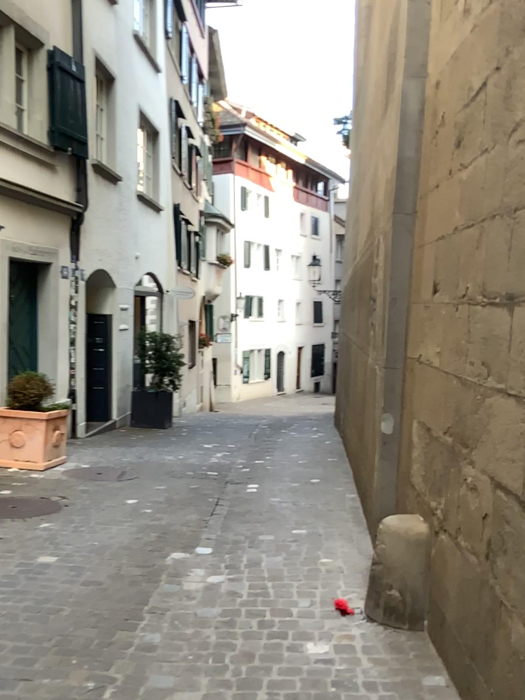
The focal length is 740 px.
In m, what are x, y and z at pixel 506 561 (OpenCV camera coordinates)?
(0.76, 0.66, 2.27)

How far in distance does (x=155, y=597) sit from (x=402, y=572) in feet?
3.96

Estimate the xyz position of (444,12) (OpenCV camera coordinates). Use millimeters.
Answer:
(919, -1707, 3757)

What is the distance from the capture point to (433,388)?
11.5 feet

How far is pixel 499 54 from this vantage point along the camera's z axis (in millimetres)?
2673

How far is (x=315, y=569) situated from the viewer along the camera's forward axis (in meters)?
4.09

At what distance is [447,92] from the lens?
3.58 m

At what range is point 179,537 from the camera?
15.3 feet

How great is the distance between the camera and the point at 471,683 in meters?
2.47

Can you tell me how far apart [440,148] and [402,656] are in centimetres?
237

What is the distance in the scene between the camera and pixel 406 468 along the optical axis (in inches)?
161

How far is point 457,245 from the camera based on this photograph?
10.3 ft

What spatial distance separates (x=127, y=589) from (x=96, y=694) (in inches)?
42.0

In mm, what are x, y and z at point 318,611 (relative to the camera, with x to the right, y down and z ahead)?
(267, 1234, 3468)

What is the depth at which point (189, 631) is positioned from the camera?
3.21 meters
